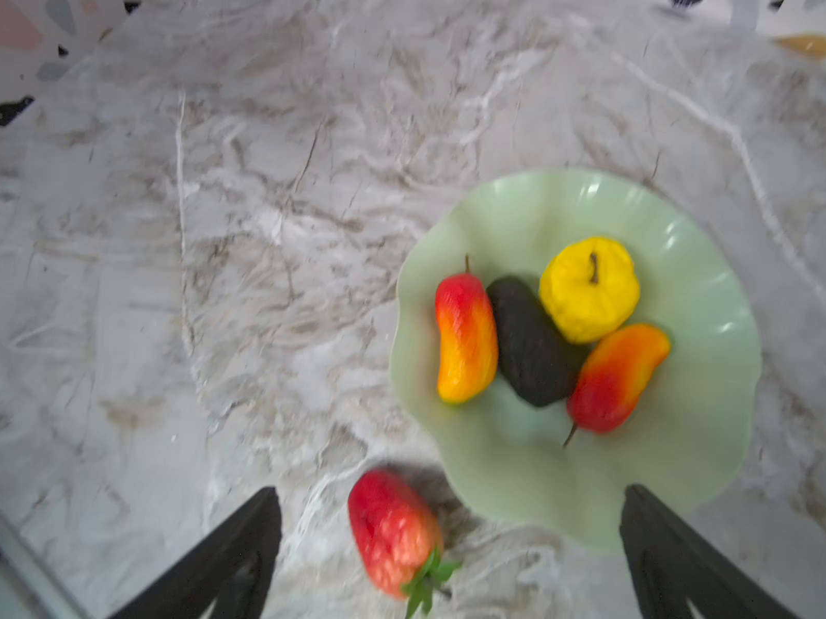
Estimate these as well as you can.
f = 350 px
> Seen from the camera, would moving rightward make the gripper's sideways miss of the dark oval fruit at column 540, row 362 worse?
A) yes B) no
B
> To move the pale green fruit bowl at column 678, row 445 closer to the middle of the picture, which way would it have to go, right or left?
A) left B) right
A
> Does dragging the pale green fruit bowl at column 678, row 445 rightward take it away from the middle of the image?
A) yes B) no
A
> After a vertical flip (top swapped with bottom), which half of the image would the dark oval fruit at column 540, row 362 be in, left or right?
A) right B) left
A
